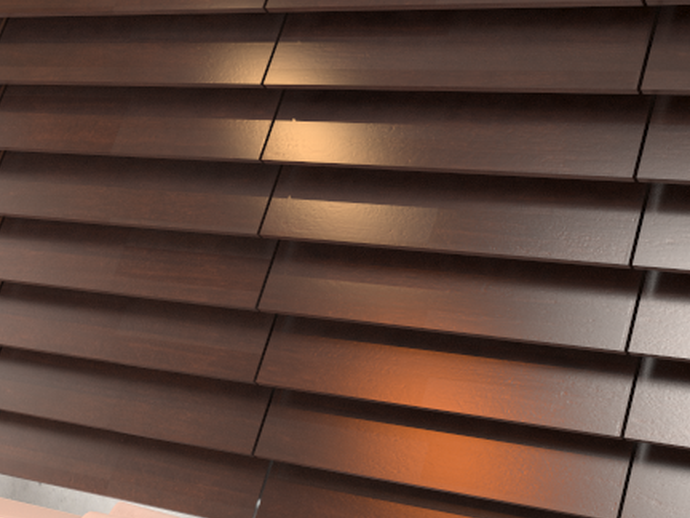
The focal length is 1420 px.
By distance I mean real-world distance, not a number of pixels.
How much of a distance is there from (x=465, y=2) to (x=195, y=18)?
0.86 meters

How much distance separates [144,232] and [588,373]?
134 centimetres

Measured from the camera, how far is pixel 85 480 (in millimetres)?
3968

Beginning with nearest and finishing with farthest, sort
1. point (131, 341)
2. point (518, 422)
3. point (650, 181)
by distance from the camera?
point (650, 181), point (518, 422), point (131, 341)

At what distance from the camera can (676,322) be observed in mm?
3085

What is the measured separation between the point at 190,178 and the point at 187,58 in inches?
12.6

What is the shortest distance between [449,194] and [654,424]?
72 cm

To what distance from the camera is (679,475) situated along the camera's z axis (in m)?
3.13

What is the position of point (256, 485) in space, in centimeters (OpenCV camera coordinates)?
(-23, 59, 371)

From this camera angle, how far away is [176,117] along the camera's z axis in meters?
3.77

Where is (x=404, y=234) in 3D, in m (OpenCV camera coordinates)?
(0.14, -0.06, 3.39)

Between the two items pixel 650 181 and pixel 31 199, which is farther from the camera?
pixel 31 199

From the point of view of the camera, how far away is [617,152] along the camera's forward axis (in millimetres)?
3117

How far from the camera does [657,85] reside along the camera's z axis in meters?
3.03

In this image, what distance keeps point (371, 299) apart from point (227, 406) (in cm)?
55

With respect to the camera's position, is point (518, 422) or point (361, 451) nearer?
point (518, 422)

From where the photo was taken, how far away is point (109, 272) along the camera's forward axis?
153 inches

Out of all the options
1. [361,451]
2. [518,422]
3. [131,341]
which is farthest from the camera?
[131,341]

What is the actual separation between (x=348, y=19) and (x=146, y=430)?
1.23 m

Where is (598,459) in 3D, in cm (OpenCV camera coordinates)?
(57, 45, 323)

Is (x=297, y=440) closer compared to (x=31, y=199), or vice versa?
(x=297, y=440)

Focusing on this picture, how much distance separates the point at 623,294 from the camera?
3.17m

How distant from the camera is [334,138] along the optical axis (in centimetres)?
349
